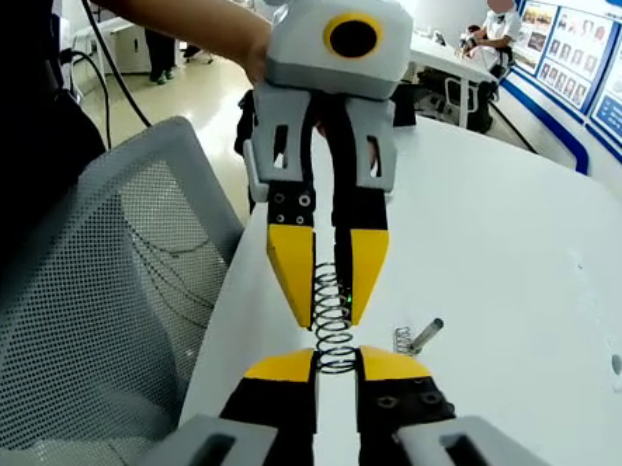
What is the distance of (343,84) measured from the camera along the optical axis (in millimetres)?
149

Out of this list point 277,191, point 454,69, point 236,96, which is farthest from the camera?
point 236,96

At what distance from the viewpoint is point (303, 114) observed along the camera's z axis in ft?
0.499

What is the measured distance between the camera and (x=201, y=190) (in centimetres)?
31.9

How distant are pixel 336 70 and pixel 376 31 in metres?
0.032

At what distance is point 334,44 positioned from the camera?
0.121 meters

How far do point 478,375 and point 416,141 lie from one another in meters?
0.512

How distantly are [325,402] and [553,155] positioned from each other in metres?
3.258

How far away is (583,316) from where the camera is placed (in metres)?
0.312

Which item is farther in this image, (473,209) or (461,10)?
(461,10)

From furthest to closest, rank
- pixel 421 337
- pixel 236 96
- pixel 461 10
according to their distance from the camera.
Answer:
pixel 461 10
pixel 236 96
pixel 421 337

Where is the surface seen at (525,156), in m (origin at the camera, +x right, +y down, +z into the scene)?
(0.625, -0.215, 0.681)

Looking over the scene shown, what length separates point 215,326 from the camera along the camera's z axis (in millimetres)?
278

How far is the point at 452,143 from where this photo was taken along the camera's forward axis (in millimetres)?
636

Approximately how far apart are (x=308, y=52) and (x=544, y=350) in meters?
0.420

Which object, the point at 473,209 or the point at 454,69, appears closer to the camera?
the point at 473,209

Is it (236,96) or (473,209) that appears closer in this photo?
(473,209)

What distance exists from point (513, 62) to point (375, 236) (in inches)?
114.18

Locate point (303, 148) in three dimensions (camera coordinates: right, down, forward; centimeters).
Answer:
(-0.4, -4.4, 15.2)

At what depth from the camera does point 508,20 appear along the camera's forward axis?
1558 millimetres

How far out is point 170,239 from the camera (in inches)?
11.74

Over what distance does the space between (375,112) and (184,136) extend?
0.211 meters

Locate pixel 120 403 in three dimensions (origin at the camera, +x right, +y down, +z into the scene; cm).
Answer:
(-18.4, 16.4, 20.3)
